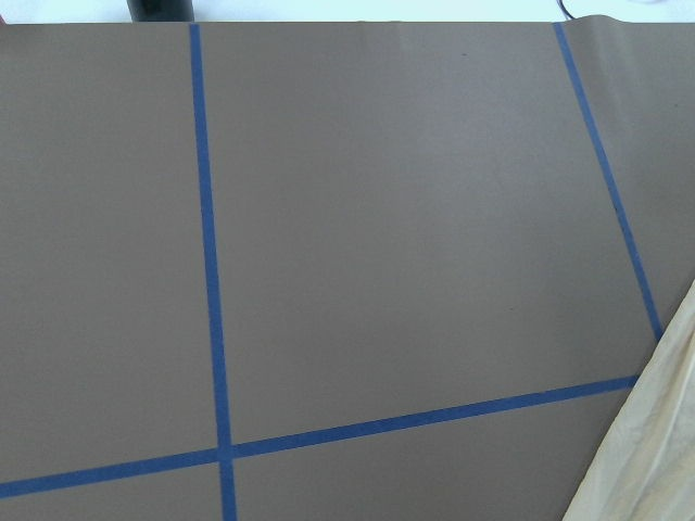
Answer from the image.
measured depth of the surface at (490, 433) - 42.0 cm
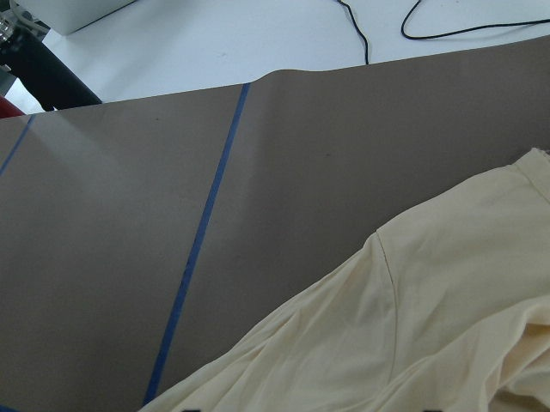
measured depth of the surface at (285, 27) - 69.8 cm
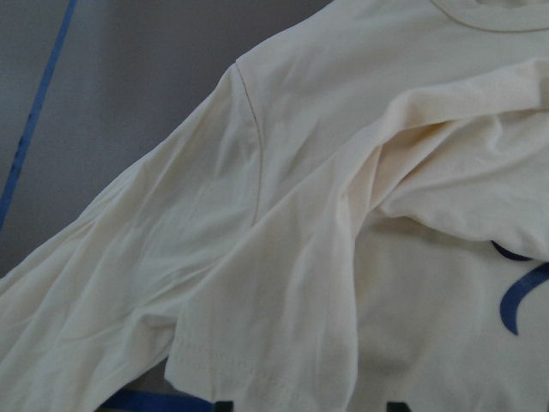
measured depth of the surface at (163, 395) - 20.2 cm
